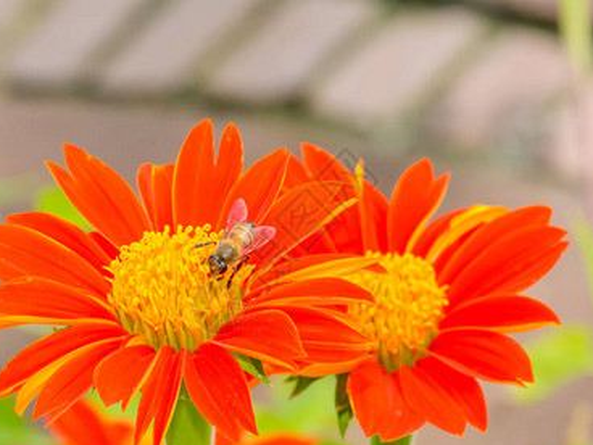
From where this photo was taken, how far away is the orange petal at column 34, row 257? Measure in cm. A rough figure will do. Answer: 29 cm
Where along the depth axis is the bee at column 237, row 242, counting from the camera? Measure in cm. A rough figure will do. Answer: 30 cm
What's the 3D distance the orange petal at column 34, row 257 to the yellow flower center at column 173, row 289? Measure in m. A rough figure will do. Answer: 0.03 m
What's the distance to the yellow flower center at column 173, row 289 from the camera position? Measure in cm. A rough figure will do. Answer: 31 cm
